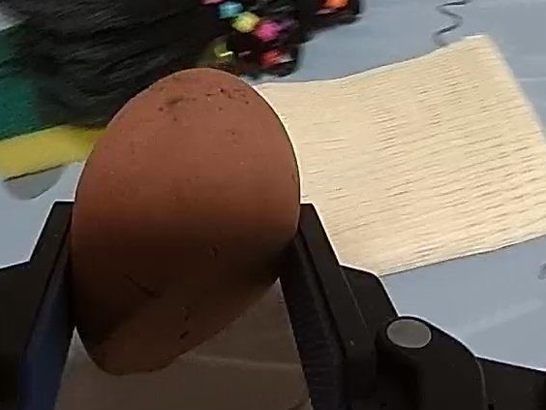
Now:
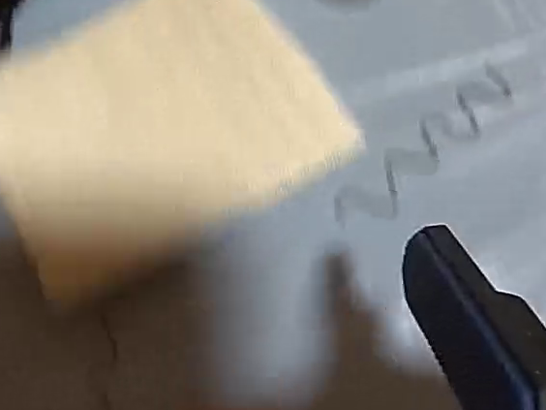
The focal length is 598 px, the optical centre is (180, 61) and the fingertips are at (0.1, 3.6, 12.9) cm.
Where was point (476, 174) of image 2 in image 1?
out of view
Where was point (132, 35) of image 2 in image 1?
[406, 87]
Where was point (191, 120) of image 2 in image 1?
[445, 171]
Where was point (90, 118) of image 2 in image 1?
[359, 148]
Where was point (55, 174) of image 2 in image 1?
[320, 188]
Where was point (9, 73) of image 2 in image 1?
[291, 90]
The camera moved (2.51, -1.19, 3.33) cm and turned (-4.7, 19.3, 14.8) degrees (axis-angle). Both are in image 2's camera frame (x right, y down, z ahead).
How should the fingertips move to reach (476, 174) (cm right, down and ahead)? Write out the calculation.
Match in image 1: out of view, so can't triangulate
Estimated depth: about 15.5 cm
Right of the camera: about 8.5 cm
Down from the camera: about 3.3 cm
Offset = (right, down, depth) - fingertips = (8.5, 3.3, 15.5) - (0.1, 3.6, 12.9) = (8.4, -0.3, 2.6) cm
Between the fingers? no
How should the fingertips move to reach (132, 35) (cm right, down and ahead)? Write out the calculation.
Match in image 1: (406, 87)
Lens distortion: too large to triangulate
Estimated depth: about 19.9 cm
Right of the camera = (x - centre x) * depth / focal length = (132 - 180) * 19.9 / 598 = -1.6 cm
Down from the camera = (y - centre y) * depth / focal length = (35 - 61) * 19.9 / 598 = -0.9 cm
Offset = (right, down, depth) - fingertips = (-1.6, -0.9, 19.9) - (0.1, 3.6, 12.9) = (-1.7, -4.5, 7.0) cm
Between the fingers? no
